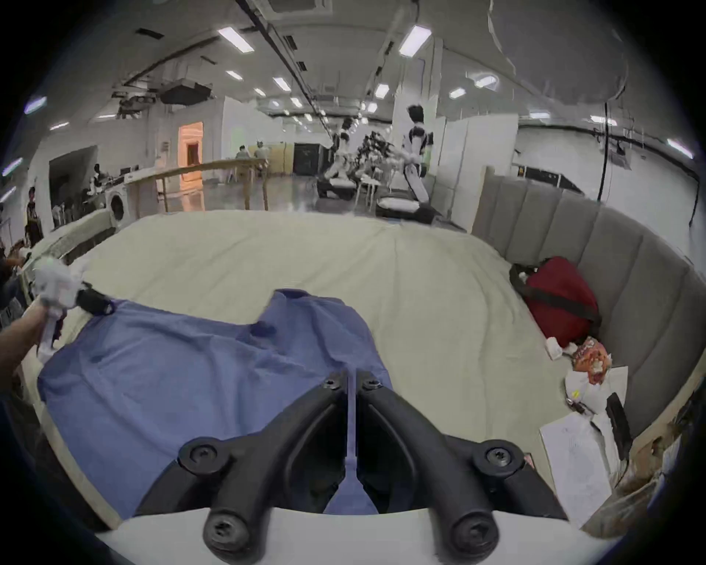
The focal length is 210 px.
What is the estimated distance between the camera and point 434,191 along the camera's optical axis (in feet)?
11.21

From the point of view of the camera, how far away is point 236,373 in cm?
21.8

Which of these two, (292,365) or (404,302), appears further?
(404,302)

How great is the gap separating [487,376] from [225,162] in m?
2.06

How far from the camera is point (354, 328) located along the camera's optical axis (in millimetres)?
300

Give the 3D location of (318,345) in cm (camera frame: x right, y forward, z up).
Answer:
(-4.8, 27.5, -8.7)

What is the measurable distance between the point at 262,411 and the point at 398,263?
0.47 metres

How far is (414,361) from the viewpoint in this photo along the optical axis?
28.2 cm

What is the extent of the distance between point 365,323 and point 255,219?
73.4cm

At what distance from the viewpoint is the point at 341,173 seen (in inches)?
138.35

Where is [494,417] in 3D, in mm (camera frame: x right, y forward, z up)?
(189, 198, -180)

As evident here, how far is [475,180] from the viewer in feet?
7.51

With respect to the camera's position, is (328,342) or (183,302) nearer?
(328,342)

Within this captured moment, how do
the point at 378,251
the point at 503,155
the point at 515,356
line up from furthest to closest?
the point at 503,155
the point at 378,251
the point at 515,356

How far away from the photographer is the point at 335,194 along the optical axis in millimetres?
3440

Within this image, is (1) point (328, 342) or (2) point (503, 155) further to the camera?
(2) point (503, 155)

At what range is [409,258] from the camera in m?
0.59

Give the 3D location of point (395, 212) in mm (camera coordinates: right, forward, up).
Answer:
(469, 2218, 790)

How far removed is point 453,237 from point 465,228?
219.1cm

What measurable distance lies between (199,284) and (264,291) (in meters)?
0.16

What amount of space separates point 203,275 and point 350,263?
361 mm

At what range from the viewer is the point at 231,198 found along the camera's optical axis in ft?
12.07

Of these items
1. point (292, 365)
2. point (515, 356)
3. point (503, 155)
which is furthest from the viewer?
point (503, 155)
